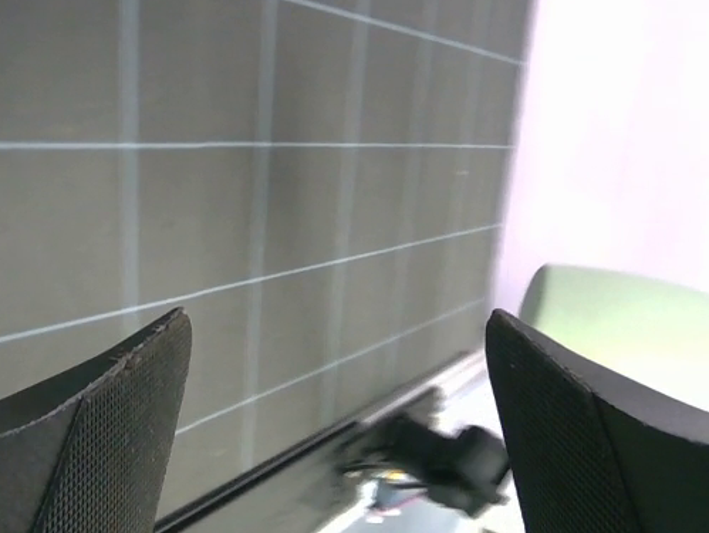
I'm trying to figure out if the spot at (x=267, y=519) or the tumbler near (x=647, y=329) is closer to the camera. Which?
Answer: Looks like the tumbler near (x=647, y=329).
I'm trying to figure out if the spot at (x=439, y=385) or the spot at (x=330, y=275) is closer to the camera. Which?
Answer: Looks like the spot at (x=330, y=275).
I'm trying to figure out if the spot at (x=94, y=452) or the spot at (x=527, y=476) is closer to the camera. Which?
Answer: Looks like the spot at (x=94, y=452).
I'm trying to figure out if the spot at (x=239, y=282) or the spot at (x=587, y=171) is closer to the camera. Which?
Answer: Looks like the spot at (x=239, y=282).
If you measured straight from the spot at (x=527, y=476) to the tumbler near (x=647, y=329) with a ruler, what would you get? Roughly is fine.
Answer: approx 196 millimetres
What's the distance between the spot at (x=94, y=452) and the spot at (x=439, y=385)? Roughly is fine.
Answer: About 704 millimetres, straight-line.
